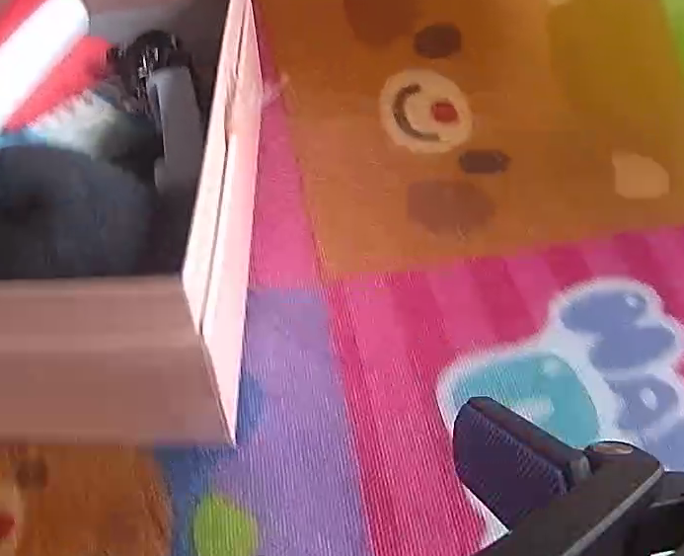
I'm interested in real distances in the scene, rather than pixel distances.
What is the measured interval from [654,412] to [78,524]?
0.586 feet

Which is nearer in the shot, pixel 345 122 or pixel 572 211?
pixel 572 211

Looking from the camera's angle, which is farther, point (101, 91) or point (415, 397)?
point (101, 91)

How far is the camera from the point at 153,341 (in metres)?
0.177

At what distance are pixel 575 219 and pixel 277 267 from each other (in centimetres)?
12.1

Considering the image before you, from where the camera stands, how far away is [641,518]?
3.31 inches

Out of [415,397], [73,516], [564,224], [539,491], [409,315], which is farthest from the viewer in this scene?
[564,224]

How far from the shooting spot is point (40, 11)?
259 millimetres

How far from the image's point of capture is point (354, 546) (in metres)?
0.192

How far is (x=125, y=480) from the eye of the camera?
0.207m

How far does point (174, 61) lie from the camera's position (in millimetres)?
275

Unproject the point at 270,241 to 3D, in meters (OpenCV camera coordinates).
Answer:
(-0.028, -0.014, 0.286)

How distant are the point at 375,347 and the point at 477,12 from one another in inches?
7.48

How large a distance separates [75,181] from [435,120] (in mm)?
190

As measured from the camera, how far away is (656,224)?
0.284 metres

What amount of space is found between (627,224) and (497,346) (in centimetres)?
8.9

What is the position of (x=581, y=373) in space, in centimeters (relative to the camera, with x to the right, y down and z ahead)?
(7.9, 3.2, 23.1)

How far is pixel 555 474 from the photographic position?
9.8 cm

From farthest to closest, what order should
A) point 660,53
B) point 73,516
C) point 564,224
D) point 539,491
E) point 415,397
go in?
point 660,53
point 564,224
point 415,397
point 73,516
point 539,491

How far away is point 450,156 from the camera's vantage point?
32.3 centimetres

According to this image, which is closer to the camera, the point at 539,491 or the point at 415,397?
the point at 539,491

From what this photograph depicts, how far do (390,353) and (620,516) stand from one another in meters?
0.164

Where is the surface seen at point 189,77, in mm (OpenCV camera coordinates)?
(-58, -77, 271)
